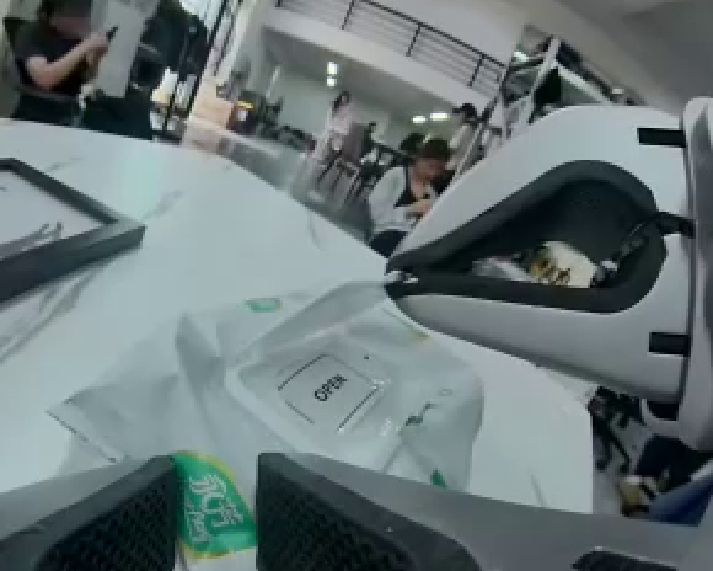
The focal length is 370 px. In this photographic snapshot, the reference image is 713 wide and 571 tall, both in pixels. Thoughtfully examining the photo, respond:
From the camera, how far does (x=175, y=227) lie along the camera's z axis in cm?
28.9

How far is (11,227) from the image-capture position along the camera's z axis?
0.152m

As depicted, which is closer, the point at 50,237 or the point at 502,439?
the point at 50,237

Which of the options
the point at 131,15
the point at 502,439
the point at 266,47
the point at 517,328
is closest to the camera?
the point at 517,328

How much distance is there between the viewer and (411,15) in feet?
16.855

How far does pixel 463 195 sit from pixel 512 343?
5.2 centimetres

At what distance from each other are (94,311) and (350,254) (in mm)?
354

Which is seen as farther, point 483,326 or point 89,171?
point 89,171

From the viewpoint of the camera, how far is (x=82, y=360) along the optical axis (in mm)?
124

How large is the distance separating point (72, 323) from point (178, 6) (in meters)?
4.627

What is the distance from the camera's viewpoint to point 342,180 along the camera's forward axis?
4373mm

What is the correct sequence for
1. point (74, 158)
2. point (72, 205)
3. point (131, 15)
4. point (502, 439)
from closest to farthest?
1. point (72, 205)
2. point (502, 439)
3. point (74, 158)
4. point (131, 15)

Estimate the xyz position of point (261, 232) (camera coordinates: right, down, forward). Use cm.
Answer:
(-9.9, -5.7, 39.0)

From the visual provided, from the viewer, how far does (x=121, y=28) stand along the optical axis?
2115mm

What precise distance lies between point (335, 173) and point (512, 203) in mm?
4458

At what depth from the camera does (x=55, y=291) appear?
14.4cm

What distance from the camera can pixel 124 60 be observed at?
2.326 metres

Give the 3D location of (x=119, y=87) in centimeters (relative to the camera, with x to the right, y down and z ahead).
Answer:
(-185.6, -171.5, 242.3)

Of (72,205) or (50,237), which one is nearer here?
(50,237)

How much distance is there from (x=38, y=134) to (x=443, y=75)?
626.9cm

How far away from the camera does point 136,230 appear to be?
0.722 ft

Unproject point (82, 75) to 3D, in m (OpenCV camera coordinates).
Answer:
(-1.280, -1.095, 1.343)

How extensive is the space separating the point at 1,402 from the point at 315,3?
20.858 ft
